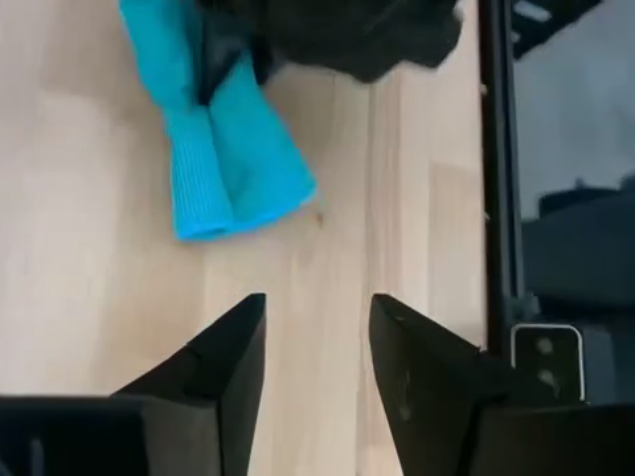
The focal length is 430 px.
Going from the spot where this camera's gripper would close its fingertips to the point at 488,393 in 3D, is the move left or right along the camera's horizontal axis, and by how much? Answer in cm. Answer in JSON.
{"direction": "right", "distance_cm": 2.3}

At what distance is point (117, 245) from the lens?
0.21 meters

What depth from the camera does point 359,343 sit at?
0.818 ft

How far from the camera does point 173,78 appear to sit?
0.21 metres

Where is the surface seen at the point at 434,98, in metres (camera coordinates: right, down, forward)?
(0.082, -0.098, 0.310)

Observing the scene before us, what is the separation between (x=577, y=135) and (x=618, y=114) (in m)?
0.29

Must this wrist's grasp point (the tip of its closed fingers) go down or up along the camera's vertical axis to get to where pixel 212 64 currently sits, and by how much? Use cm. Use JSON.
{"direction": "up", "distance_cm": 10.6}

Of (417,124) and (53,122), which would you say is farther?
(417,124)

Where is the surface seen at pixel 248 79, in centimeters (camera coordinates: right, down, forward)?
(-3.6, -8.2, 22.1)

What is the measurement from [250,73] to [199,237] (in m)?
0.09

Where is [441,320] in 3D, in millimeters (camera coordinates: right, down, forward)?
(77, 52, 276)

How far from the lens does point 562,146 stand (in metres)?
1.67

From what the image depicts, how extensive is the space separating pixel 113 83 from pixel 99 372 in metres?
0.15

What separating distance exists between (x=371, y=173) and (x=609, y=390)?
18.1 centimetres

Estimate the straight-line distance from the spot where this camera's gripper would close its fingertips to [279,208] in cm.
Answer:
11.8

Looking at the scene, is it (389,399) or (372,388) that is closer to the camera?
(389,399)

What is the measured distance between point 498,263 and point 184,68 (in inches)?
9.28

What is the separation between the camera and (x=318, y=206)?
10.06 inches

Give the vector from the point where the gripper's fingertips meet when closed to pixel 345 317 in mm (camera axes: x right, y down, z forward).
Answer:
(15, 26, 139)

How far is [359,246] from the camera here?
0.858 ft

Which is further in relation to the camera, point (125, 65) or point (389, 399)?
point (125, 65)

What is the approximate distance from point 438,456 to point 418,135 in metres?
0.25

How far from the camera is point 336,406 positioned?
236 mm

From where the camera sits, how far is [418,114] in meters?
0.30

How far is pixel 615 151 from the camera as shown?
179.3cm

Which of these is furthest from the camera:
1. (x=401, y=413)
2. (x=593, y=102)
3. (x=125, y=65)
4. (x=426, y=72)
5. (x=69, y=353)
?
(x=593, y=102)

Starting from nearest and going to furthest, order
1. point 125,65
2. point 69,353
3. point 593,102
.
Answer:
point 69,353, point 125,65, point 593,102
